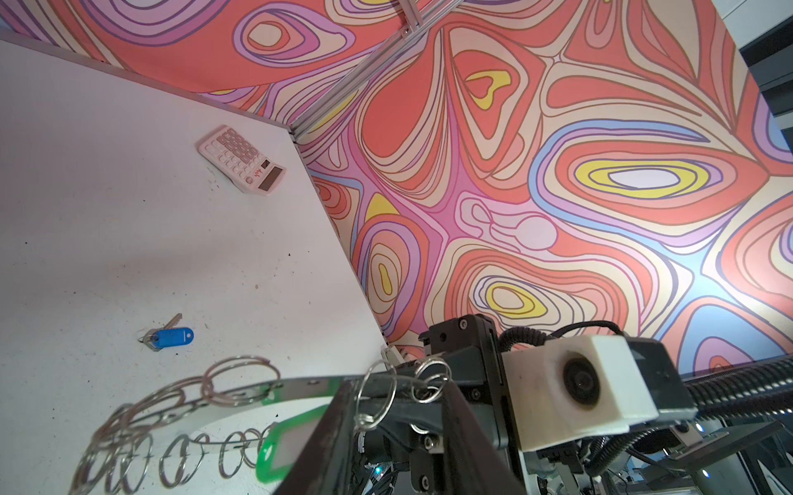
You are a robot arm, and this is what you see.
Query: how far sideways is the blue-tagged key seen at (x=163, y=337) from the tool tip
Result: 30.1 centimetres left
Query: if the hand moves 10 centimetres straight ahead, does it still fall short of the blue-tagged key seen at (x=163, y=337)
(Y/N)
Result: Y
